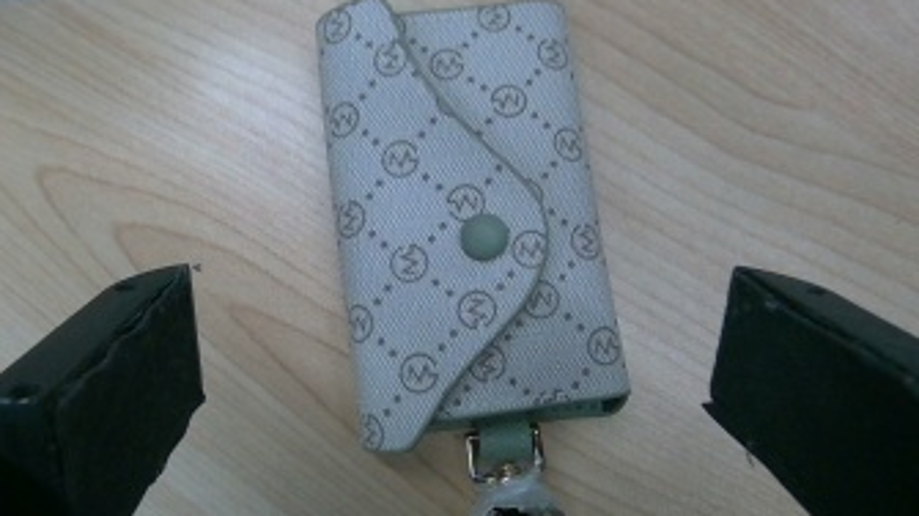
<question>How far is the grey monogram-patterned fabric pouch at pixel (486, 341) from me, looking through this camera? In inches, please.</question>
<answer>It's 5.1 in away.</answer>
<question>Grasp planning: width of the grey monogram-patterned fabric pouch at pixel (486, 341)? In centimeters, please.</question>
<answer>I'd put it at 6.1 cm.</answer>
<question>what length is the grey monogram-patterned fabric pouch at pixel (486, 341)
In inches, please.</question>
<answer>It comes to about 3.9 in.</answer>
